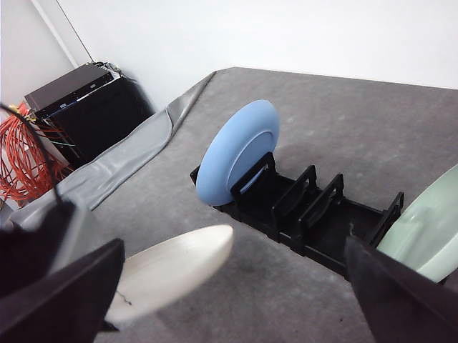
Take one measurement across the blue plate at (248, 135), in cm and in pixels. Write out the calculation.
Physical size ≈ 18.6 cm
Opposite edges: (198, 198), (274, 107)
Apparent size = √((274 − 198)² + (198 − 107)²) = 119 px
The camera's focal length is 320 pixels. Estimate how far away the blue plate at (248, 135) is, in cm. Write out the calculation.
Distance from the camera = focal length × physical size / apparent size = 320 × 18.6 / 119 = 50.0 cm
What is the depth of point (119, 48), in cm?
166.3
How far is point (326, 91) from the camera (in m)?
0.805
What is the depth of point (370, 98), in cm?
72.4
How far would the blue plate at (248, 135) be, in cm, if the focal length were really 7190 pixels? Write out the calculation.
Distance from the camera = focal length × physical size / apparent size = 7190 × 18.6 / 119 = 1123.8 cm
